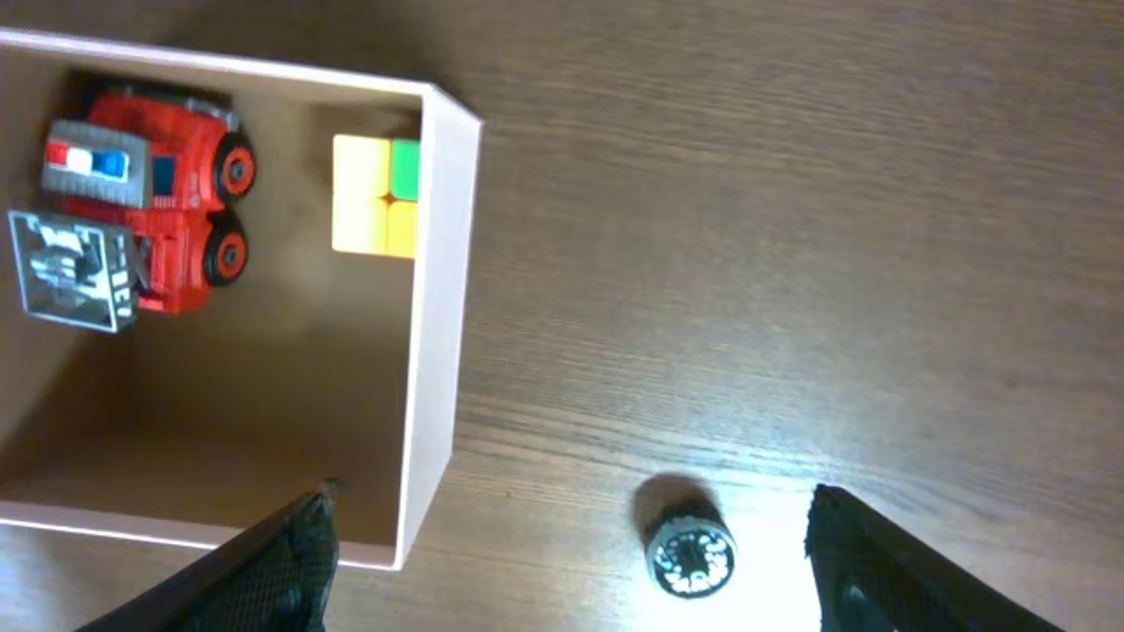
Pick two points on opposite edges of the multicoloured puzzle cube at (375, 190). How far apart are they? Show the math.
Physical span ≈ 4.9 cm
Opposite edges: (374, 253), (377, 139)
Span in pixels = √((377 − 374)² + (253 − 139)²) = 114 px
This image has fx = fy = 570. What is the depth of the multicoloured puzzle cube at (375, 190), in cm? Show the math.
Depth = focal length × physical span ÷ span in pixels = 570 × 4.9 ÷ 114 = 24.5 cm
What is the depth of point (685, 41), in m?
0.28
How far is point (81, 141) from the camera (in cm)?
23.0
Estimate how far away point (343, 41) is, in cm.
28.4
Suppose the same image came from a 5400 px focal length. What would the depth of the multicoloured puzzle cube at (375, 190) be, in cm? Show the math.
Depth = focal length × physical span ÷ span in pixels = 5400 × 4.9 ÷ 114 = 232.1 cm
